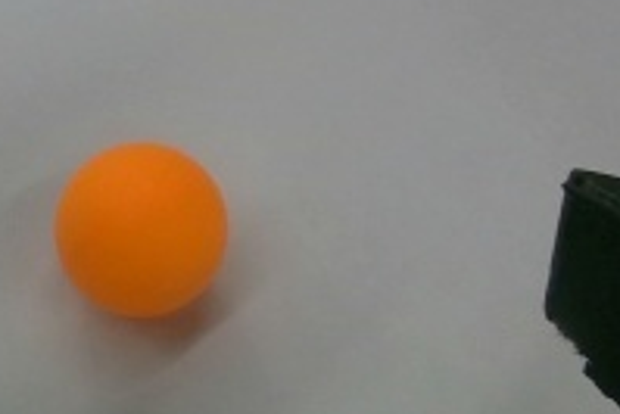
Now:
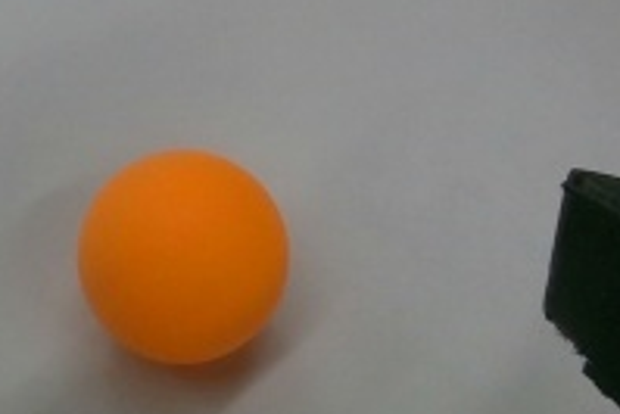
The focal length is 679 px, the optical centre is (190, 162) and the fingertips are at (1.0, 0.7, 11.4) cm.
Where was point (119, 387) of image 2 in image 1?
[90, 342]
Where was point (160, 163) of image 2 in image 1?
[122, 156]
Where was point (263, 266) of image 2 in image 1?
[209, 241]
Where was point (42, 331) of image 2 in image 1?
[24, 301]
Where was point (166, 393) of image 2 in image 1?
[127, 342]
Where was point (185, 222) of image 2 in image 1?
[142, 202]
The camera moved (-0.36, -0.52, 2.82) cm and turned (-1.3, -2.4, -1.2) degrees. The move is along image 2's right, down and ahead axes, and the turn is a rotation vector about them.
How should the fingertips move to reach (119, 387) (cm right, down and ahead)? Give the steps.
Same point in image 1: (90, 342)
Lens distortion: small
With the camera's turn undone = (90, 342) rotated by (1.3, 2.4, 1.2) degrees = (116, 323)
Disparity in y = 323 - 387 = -64 px
Pixels from centre = 323 - 162 = 161 px
Depth = (focal length * move down - pixels from centre * move ahead) / disparity = (679 * (-0.52) - 161 * 2.82) / (-64) = (-353.08 - 454.02) / (-64) = -807.1 / (-64) = 12.6 cm
Right of the camera = (x - centre x) * depth / focal length = (119 - 190) * 12.6 / 679 = -1.3 cm
Down from the camera = (y - centre y) * depth / focal length = (387 - 162) * 12.6 / 679 = 4.2 cm
From the fingertips = (right, down, depth) - fingertips = (-1.3, 4.2, 12.6) - (1.0, 0.7, 11.4) = (-2.3, 3.5, 1.2) cm
Between the fingers? no
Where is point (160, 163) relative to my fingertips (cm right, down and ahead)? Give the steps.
Same point in image 1: (122, 156)
Lens distortion: small
With the camera's turn undone = (122, 156) rotated by (1.3, 2.4, 1.2) degrees = (151, 140)
Disparity in y = 140 - 163 = -23 px
Pixels from centre = 140 - 162 = -22 px
Depth = (focal length * move down - pixels from centre * move ahead) / disparity = (679 * (-0.52) - (-22) * 2.82) / (-23) = (-353.08 - (-62.04)) / (-23) = -291.04 / (-23) = 12.7 cm
Right of the camera = (x - centre x) * depth / focal length = (160 - 190) * 12.7 / 679 = -0.6 cm
Down from the camera = (y - centre y) * depth / focal length = (163 - 162) * 12.7 / 679 = 0.0 cm
From the fingertips = (right, down, depth) - fingertips = (-0.6, 0.0, 12.7) - (1.0, 0.7, 11.4) = (-1.6, -0.7, 1.3) cm
Between the fingers? no
